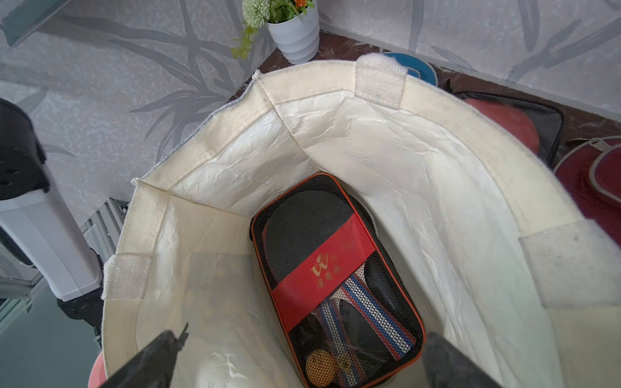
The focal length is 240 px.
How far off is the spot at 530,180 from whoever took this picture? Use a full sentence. The range from the camera to the spot at 530,180 is 5.7 inches.
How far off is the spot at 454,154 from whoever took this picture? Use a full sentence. The range from the camera to the spot at 454,154 is 7.7 inches.
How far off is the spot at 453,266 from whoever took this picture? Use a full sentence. The range from the camera to the spot at 453,266 is 8.7 inches.
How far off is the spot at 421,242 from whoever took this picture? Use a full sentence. The range from the camera to the spot at 421,242 is 11.4 inches.
